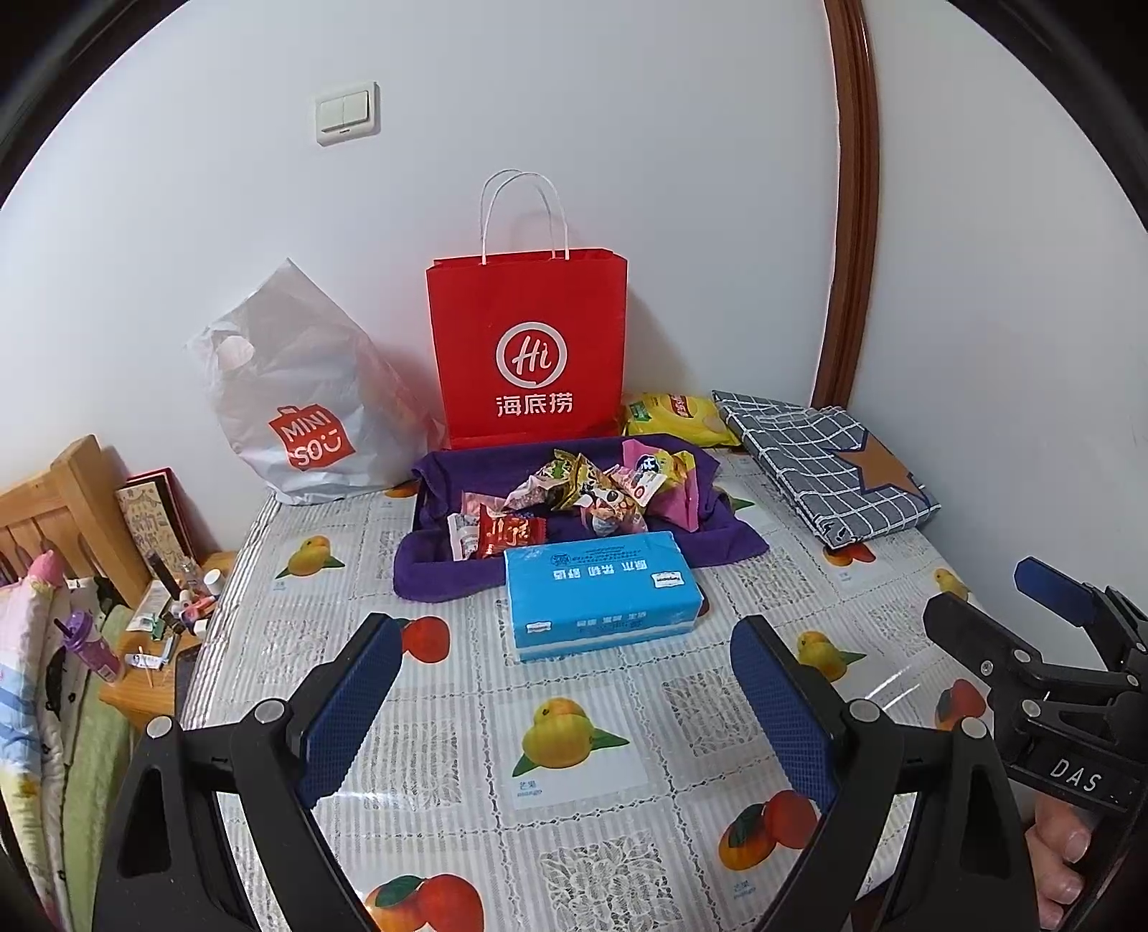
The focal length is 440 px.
Would the centre of the photo get closer to the white plastic bag near (308, 402) if the white plastic bag near (308, 402) were nudged slightly rightward?
a. no b. yes
=> b.
Trimming one side off the image so that the white plastic bag near (308, 402) is cut out, which side goes, the left or right?
a. right b. left
=> b.
